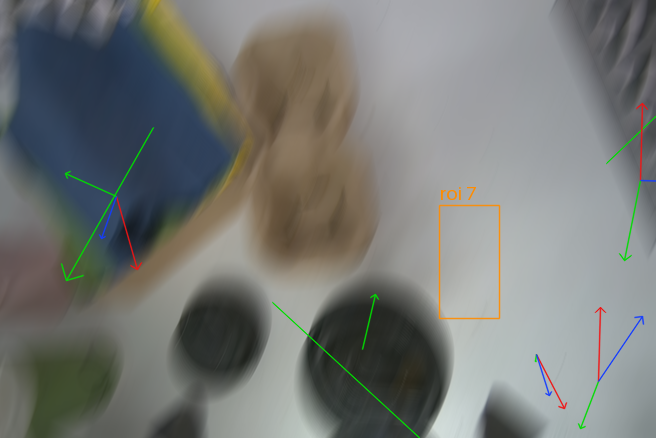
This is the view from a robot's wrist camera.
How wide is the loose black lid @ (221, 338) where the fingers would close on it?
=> 8.7 centimetres
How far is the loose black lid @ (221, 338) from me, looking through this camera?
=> 26.5 centimetres
